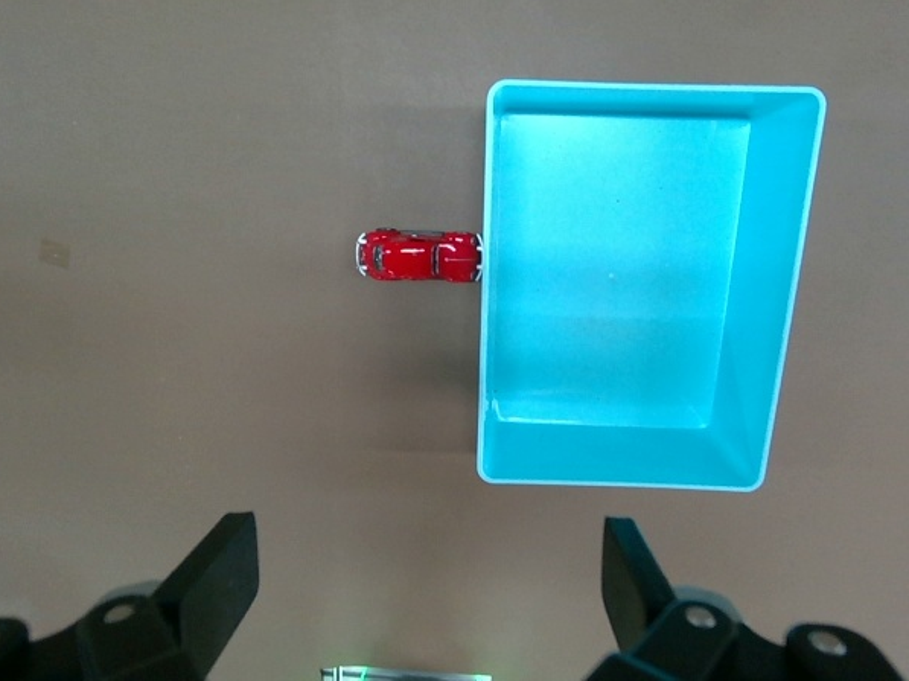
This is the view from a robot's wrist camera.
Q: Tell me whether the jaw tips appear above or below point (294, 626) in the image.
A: Above.
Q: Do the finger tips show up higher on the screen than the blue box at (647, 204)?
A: No.
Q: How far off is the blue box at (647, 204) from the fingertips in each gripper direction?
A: 17.3 cm right, 11.8 cm up, 38.7 cm forward.
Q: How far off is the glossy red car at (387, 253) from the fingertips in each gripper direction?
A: 6.2 cm left, 7.4 cm up, 37.0 cm forward.
